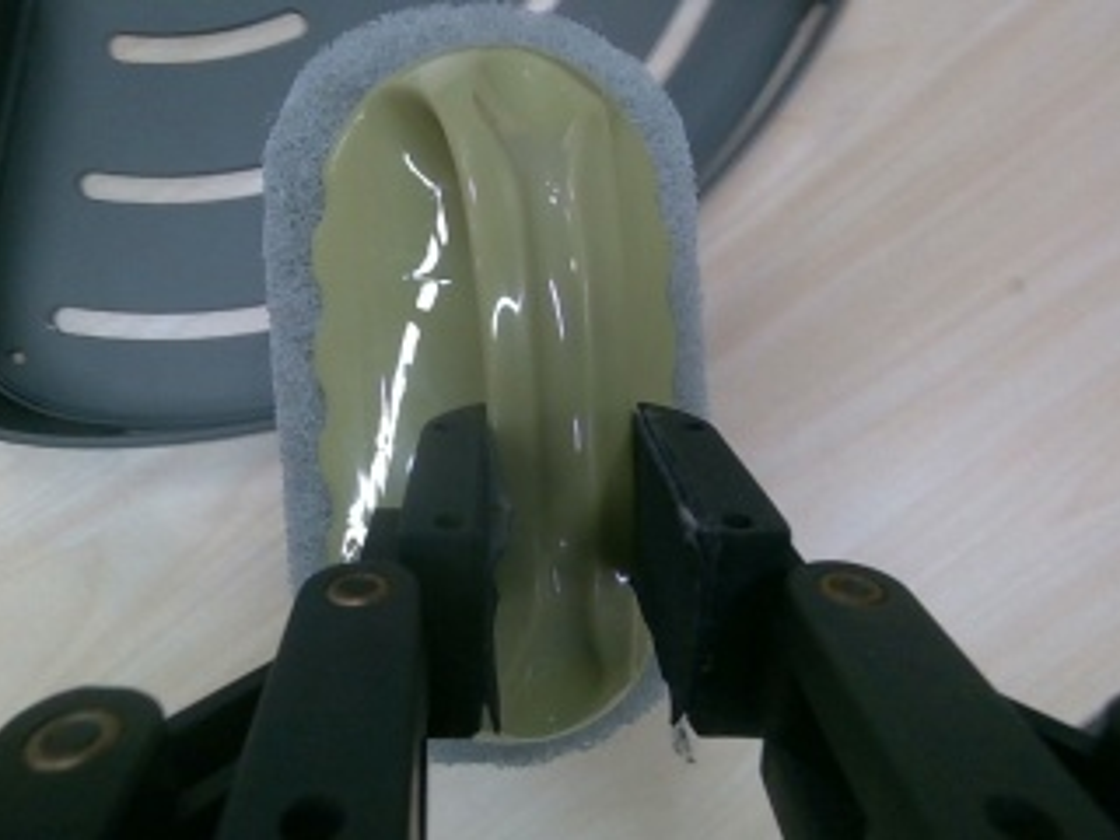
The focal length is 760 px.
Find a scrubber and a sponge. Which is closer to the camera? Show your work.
Scrubber: pixel (481, 183), depth ≈ 9.8 cm
Sponge: pixel (414, 36), depth ≈ 13.3 cm
Comparison: 9.8 < 13.3
Answer: scrubber
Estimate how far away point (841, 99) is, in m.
0.24
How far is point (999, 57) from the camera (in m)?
0.25
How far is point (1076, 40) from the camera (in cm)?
24.9
